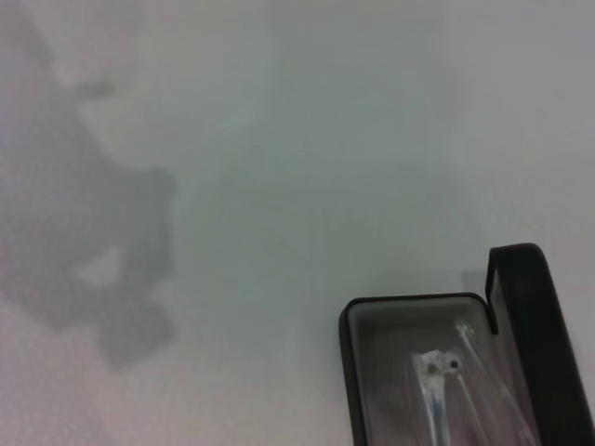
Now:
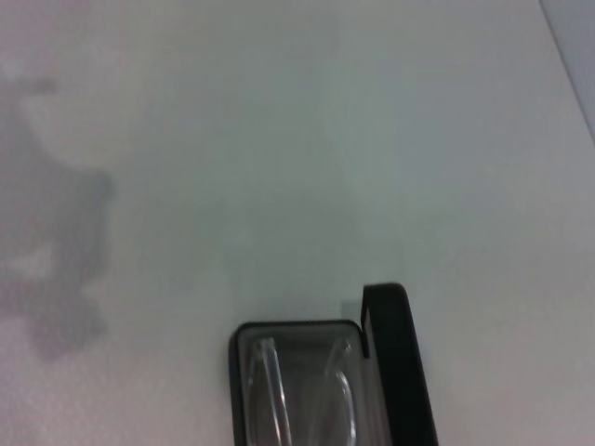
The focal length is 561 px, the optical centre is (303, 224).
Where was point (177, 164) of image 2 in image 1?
[264, 145]
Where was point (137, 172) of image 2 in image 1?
[225, 157]
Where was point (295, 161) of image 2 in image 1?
[390, 126]
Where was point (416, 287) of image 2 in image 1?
[544, 252]
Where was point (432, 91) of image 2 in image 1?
[541, 29]
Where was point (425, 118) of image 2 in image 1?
[535, 60]
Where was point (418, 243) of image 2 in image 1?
[542, 202]
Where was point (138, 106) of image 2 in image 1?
[220, 89]
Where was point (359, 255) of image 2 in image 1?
[473, 221]
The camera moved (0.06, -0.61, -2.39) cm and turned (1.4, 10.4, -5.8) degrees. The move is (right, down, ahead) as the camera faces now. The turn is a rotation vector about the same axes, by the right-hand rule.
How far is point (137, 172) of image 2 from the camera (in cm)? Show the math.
In image 1: (225, 157)
Lens distortion: small
Corrected for the turn = (225, 157) rotated by (-1.4, -10.4, 5.8) degrees = (125, 155)
Parallax in y = 155 − 172 = -17 px
Pixels from centre = 155 − 224 = -69 px
Depth = (focal length × move down − pixels from centre × move ahead) / parallax = (561 × (-0.61) − (-69) × (-2.39)) / (-17) = (-342.21 − 164.91) / (-17) = -507.12 / (-17) = 29.8 cm
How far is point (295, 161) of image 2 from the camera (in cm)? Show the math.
In image 1: (390, 126)
Lens distortion: small
Corrected for the turn = (390, 126) rotated by (-1.4, -10.4, 5.8) degrees = (296, 145)
Parallax in y = 145 − 161 = -16 px
Pixels from centre = 145 − 224 = -79 px
Depth = (focal length × move down − pixels from centre × move ahead) / parallax = (561 × (-0.61) − (-79) × (-2.39)) / (-16) = (-342.21 − 188.81) / (-16) = -531.02 / (-16) = 33.2 cm
